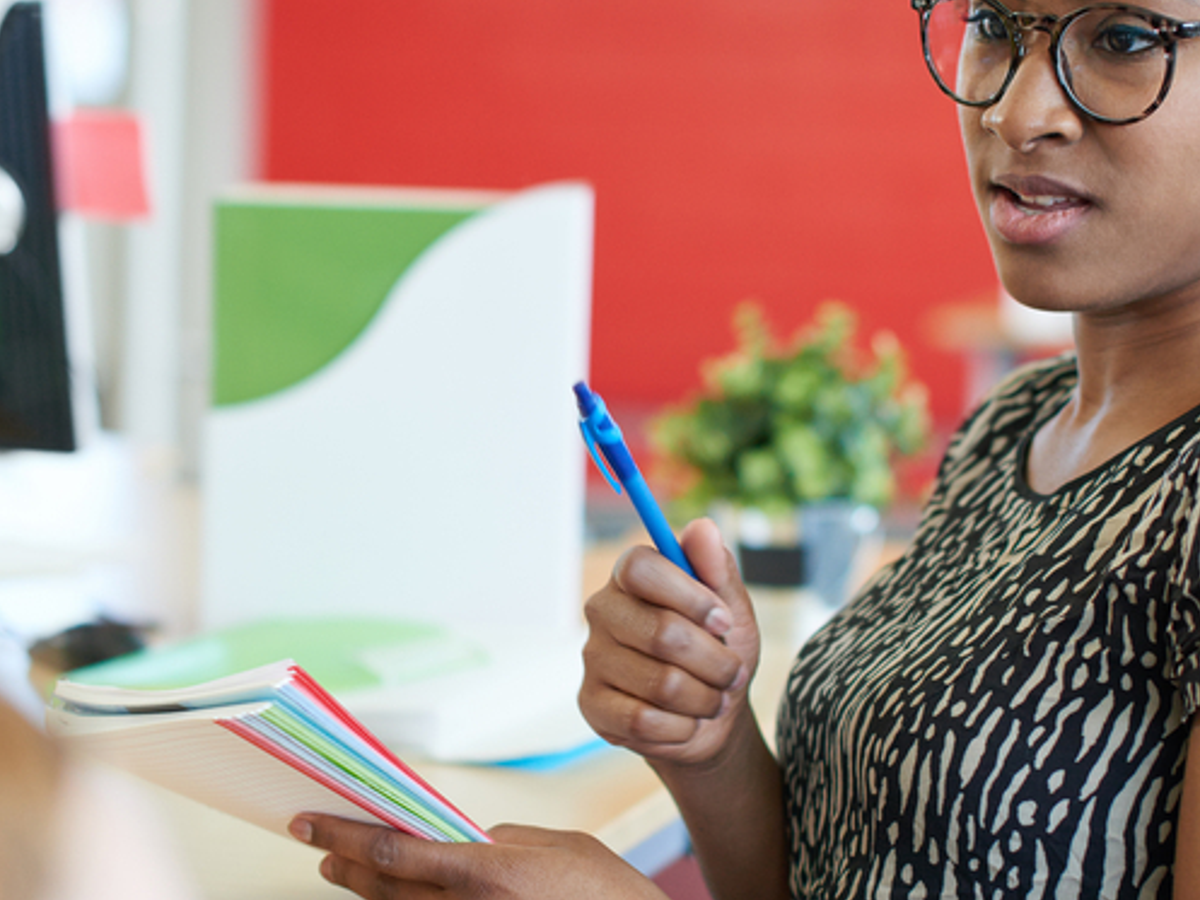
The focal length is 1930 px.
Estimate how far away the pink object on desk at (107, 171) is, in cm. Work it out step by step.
Edge pixels: (107, 107), (107, 221)
Real span ≈ 13.1 cm
Span in the image = 221 - 107 = 114 px
Depth = focal length * real span / span in the image = 1930 * 13.1 / 114 = 221.8 cm
